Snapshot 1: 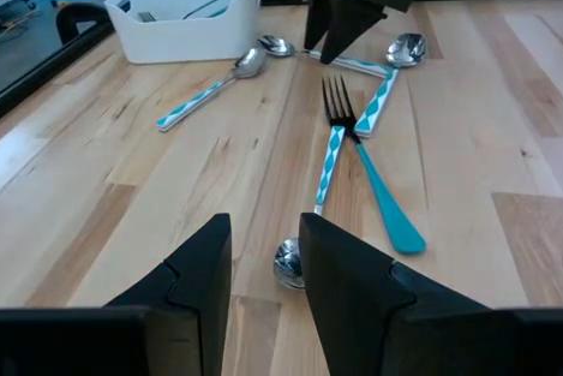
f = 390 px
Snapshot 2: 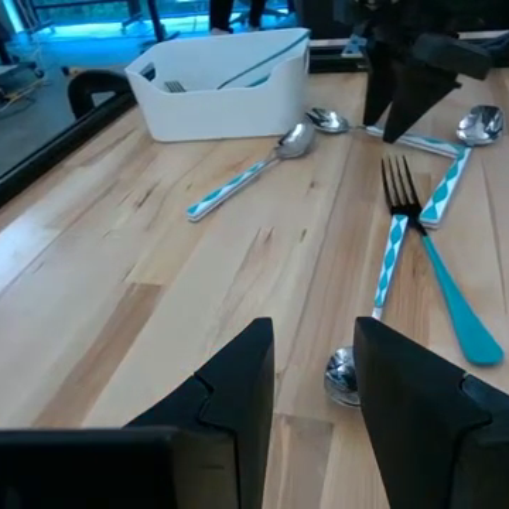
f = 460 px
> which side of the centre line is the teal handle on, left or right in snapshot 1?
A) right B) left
A
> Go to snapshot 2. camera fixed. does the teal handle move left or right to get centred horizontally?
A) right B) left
B
